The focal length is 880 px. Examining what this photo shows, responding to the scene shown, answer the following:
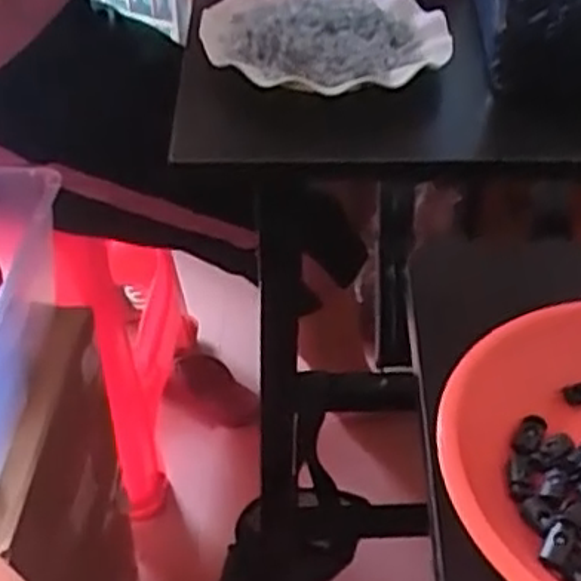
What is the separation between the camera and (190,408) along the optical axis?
1415mm

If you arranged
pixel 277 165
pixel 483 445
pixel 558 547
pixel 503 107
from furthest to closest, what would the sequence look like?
pixel 503 107, pixel 277 165, pixel 483 445, pixel 558 547

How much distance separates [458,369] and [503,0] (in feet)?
1.166

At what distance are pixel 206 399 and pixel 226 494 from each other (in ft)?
0.581

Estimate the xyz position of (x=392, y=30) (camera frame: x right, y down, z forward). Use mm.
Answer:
(77, -196, 674)

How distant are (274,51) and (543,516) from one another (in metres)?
0.415

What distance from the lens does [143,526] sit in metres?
1.255

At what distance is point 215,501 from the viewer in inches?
51.73

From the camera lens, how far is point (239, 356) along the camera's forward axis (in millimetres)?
1590

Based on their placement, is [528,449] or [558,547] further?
[528,449]

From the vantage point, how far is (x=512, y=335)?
16.06 inches

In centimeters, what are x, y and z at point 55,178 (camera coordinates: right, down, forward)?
(-20.3, -9.6, 77.0)

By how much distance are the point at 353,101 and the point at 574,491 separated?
0.353 metres

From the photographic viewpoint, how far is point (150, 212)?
0.987 m

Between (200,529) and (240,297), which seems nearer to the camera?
(200,529)

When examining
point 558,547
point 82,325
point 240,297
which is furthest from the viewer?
point 240,297

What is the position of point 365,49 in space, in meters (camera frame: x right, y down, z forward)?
(0.054, -0.173, 0.644)

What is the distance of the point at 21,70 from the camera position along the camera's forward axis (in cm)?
91.5

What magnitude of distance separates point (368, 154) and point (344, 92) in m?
0.080

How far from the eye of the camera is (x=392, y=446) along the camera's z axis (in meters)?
1.326

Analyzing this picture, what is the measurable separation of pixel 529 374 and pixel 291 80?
30.5 centimetres

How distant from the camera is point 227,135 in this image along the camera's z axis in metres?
0.587

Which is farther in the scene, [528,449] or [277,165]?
[277,165]
